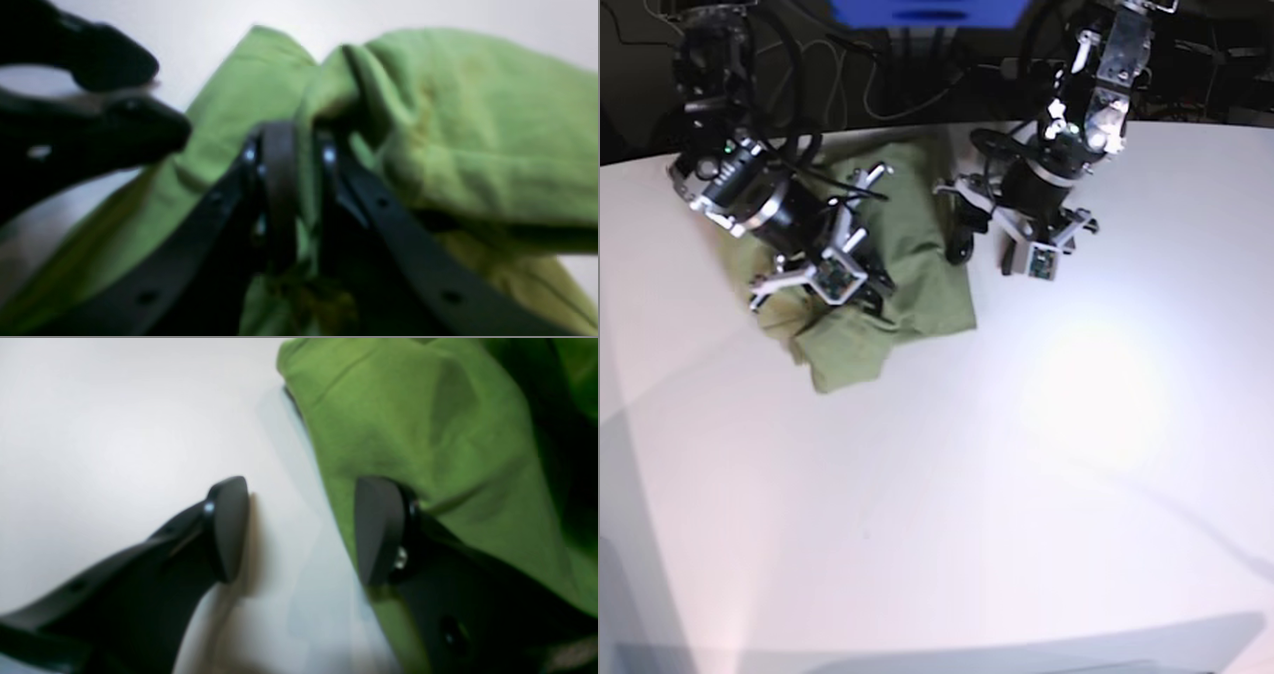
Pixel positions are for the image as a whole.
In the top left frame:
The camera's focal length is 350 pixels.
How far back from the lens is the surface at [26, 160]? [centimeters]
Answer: 13 centimeters
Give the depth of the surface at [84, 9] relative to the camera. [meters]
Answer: 0.22 meters
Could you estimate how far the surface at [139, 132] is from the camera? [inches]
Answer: 6 inches
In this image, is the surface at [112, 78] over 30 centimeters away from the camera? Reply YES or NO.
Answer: NO
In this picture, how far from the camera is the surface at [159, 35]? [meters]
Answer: 0.22 meters
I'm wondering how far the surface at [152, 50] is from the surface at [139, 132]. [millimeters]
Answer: 81 millimeters
